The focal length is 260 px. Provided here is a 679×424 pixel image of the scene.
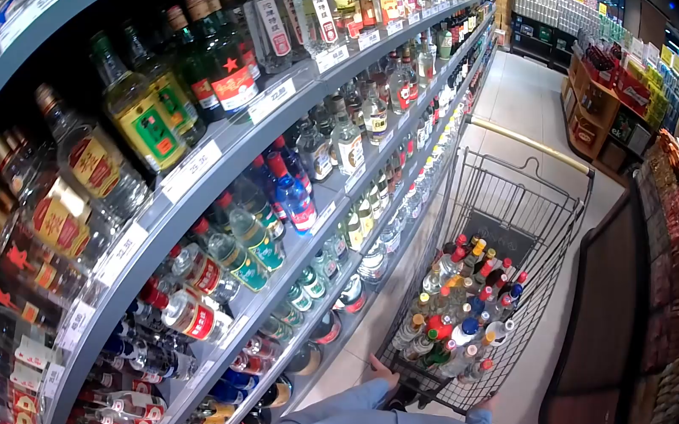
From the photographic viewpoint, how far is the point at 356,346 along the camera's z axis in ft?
3.982

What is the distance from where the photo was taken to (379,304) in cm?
132.2

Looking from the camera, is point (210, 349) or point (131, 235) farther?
point (210, 349)

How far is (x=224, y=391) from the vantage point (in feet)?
2.128

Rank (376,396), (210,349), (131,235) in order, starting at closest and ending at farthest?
(131,235)
(376,396)
(210,349)

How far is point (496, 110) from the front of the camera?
2.011 m

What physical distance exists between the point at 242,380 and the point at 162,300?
52.3 centimetres

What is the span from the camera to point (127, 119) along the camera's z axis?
0.245 metres

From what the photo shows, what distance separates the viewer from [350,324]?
1.168 metres

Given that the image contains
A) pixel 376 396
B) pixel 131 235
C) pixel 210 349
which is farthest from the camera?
pixel 210 349

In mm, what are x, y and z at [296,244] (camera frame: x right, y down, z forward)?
(-108, 82, 647)

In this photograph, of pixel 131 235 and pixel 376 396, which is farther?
pixel 376 396

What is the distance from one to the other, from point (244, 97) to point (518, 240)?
1.307m

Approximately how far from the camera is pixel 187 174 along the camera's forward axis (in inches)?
12.44

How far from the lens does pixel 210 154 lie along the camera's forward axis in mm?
338

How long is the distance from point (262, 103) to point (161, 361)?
1.812 ft

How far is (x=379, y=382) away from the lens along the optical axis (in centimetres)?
49.4

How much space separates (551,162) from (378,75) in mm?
1772

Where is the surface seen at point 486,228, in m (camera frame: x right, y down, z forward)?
(0.510, 0.053, 0.805)

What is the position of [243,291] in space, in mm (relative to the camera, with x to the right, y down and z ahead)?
(-241, 199, 604)

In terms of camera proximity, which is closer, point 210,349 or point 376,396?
point 376,396

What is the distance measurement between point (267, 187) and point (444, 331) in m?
0.649

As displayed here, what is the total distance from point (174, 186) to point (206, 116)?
186 millimetres
